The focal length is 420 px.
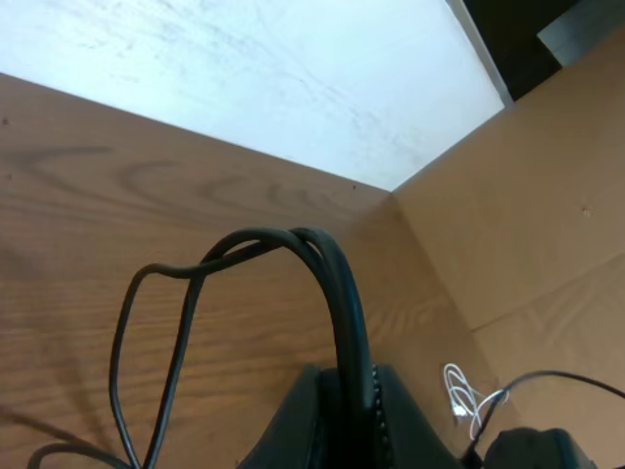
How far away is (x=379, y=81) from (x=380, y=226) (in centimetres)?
34.9

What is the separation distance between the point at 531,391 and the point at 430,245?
0.408m

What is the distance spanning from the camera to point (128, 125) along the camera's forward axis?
50.2 centimetres

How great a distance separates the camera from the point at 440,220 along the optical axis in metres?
1.049

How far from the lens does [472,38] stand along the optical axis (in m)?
0.681

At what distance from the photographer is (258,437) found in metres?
0.390

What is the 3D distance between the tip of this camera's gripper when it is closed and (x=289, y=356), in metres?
0.402

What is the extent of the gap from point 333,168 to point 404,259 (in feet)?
0.846

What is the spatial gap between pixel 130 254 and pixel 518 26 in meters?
0.848

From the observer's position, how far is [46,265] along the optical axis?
337 mm

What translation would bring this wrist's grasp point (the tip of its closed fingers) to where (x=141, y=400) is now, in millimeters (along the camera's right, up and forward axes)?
(-136, -92, 236)

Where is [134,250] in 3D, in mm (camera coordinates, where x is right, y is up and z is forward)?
(-164, -15, 408)

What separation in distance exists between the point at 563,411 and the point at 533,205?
458 millimetres

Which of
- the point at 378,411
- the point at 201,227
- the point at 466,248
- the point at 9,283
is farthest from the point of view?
the point at 466,248

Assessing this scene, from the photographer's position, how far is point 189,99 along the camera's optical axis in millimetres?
542

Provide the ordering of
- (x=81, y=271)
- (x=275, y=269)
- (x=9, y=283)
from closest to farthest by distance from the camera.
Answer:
(x=9, y=283)
(x=81, y=271)
(x=275, y=269)

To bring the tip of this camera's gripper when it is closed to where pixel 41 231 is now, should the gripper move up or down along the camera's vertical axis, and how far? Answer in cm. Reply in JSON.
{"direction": "up", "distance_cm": 3.6}

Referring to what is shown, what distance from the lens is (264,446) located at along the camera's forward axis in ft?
0.200

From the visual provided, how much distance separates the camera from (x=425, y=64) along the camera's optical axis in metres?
0.689

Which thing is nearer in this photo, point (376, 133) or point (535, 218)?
point (376, 133)

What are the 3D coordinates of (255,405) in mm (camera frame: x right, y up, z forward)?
(-53, -163, 407)

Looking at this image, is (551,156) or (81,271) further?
(551,156)

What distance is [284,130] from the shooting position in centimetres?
68.2

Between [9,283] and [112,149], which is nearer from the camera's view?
[9,283]

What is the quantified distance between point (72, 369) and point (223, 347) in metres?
0.139

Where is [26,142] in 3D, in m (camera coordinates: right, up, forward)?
(-0.248, 0.080, 0.388)

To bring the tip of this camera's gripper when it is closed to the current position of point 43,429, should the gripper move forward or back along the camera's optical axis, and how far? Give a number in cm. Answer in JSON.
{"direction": "forward", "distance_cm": 18.2}
